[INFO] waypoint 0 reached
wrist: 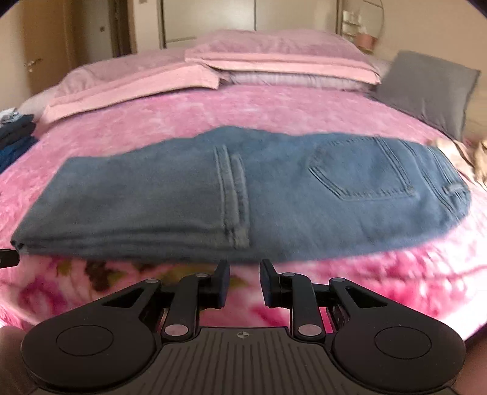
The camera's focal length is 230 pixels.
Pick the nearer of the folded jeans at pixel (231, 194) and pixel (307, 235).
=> That would be pixel (307, 235).
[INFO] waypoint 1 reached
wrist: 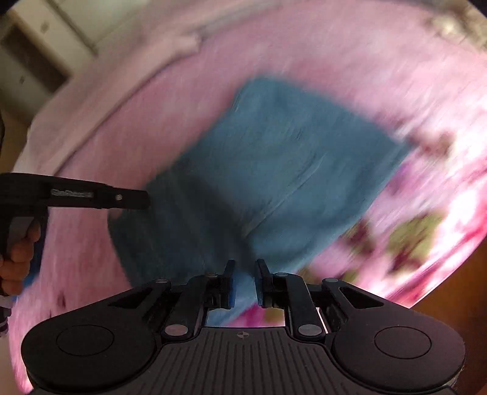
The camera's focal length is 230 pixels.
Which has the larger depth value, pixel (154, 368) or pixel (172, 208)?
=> Looks like pixel (172, 208).
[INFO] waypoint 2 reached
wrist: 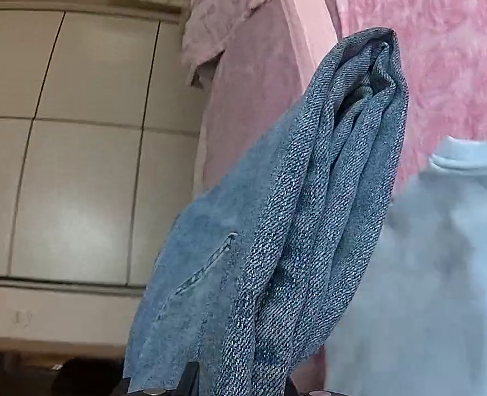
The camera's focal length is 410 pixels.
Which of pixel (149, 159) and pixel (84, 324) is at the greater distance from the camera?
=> Looks like pixel (149, 159).
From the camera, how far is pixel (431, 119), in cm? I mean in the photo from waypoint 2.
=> It's about 52.9 centimeters away.
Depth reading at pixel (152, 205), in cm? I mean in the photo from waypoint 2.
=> It's 216.3 centimeters away.
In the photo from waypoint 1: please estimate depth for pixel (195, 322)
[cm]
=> 6.1 centimeters from the camera.
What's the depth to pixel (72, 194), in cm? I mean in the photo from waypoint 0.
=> 25.1 centimeters.
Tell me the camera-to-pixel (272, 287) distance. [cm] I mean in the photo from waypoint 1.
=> Roughly 9.9 centimeters from the viewpoint.
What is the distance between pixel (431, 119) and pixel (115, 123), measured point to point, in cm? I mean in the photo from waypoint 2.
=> I'd say 193.6 centimeters.
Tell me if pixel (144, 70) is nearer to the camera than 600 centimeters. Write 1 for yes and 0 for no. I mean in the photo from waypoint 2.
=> 1
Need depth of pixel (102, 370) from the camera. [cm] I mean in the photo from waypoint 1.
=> 3.6 centimeters or so.
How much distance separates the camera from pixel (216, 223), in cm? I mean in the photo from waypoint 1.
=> Around 24.2 centimeters.
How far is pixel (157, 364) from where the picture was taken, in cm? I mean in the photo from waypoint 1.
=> 4.3 centimeters.
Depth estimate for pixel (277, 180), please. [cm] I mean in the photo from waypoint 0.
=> Around 25.9 centimeters.
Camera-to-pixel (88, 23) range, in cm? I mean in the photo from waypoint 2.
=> Around 227.2 centimeters.
